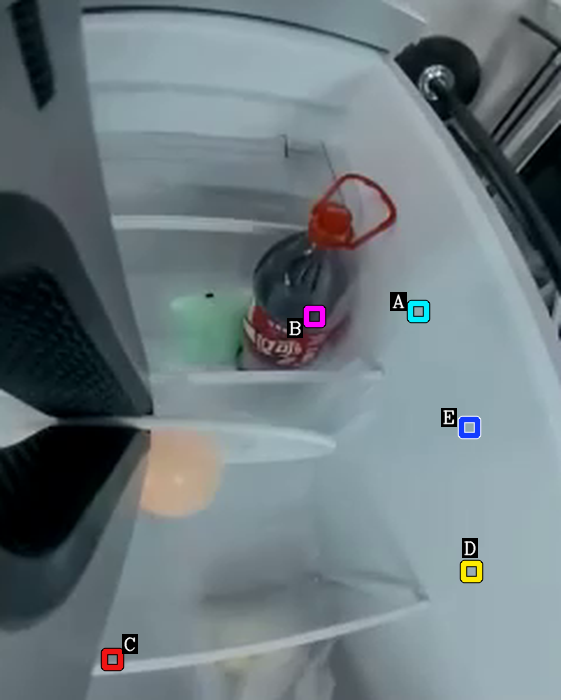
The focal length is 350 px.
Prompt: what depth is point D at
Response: 18.4 centimetres

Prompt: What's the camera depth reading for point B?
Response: 35.1 centimetres

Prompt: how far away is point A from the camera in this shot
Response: 26.8 centimetres

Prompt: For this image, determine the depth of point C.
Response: 17.1 centimetres

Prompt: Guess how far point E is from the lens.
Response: 20.7 centimetres

